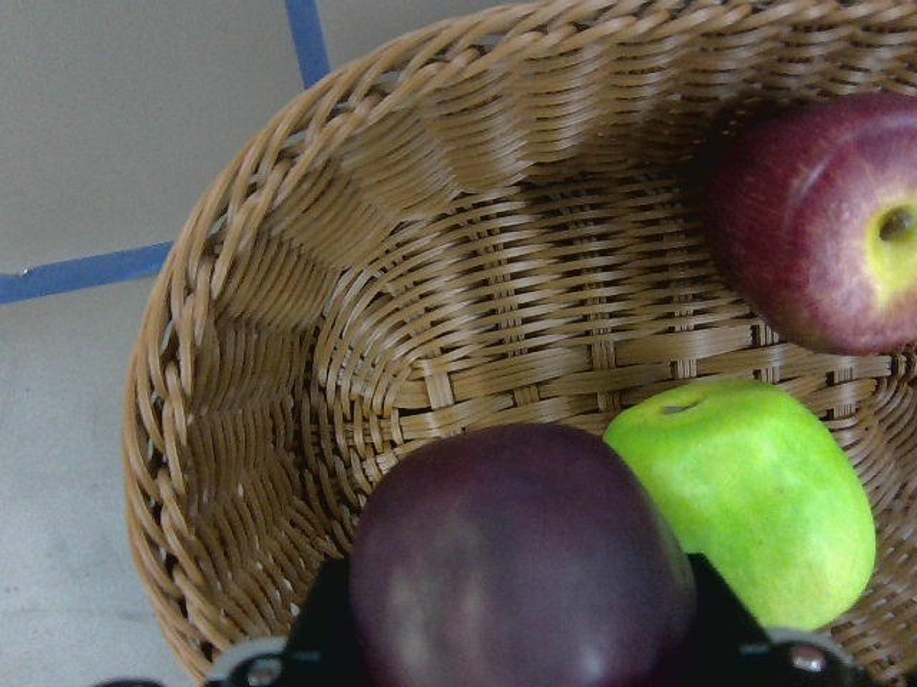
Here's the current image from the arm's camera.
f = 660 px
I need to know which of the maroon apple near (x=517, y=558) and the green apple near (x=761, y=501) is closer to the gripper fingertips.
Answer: The maroon apple.
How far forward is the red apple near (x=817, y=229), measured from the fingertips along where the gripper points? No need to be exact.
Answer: 4 cm.
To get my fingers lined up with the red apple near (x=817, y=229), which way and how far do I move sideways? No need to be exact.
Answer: Right by 9 cm.
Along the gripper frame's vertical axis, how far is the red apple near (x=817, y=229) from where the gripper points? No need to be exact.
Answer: Up by 9 cm.
